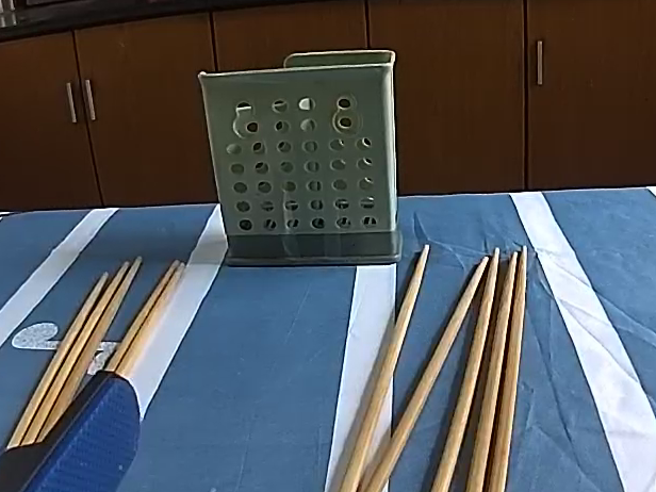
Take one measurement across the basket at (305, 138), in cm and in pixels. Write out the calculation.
Physical size: about 12.7 cm
Edge pixels: (212, 161), (395, 156)
Apparent size = sqrt((395 - 212)^2 + (161 - 156)^2) = 183 px
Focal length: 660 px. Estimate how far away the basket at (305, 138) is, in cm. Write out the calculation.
Distance from the camera = focal length * physical size / apparent size = 660 * 12.7 / 183 = 45.8 cm
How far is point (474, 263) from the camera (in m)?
0.461
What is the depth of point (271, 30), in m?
1.498
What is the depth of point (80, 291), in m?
0.434
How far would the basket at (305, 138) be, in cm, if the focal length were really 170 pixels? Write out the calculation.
Distance from the camera = focal length * physical size / apparent size = 170 * 12.7 / 183 = 11.8 cm
